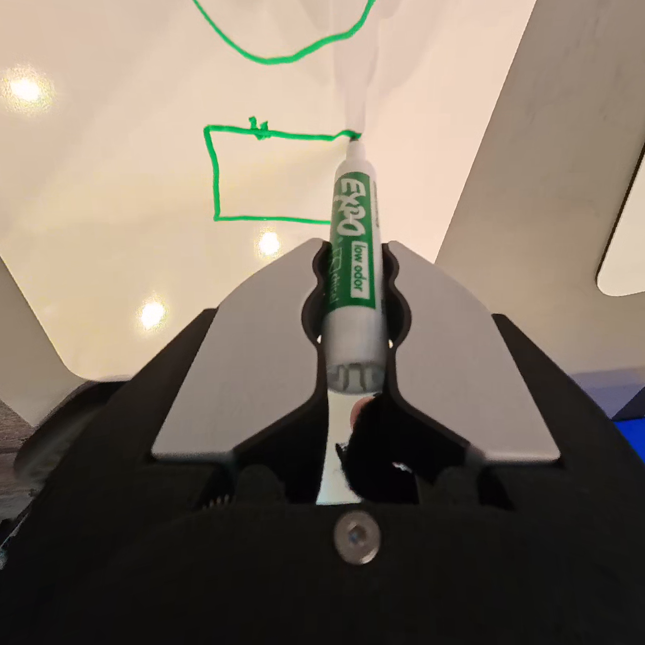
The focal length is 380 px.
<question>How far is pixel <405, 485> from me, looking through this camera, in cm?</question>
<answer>13.8 cm.</answer>
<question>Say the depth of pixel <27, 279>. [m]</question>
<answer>0.215 m.</answer>
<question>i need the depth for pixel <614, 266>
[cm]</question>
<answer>24.2 cm.</answer>
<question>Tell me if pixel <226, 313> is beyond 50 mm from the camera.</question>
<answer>Yes.</answer>
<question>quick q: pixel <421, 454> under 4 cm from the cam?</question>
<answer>No.</answer>
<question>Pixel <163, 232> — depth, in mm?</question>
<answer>198 mm.</answer>
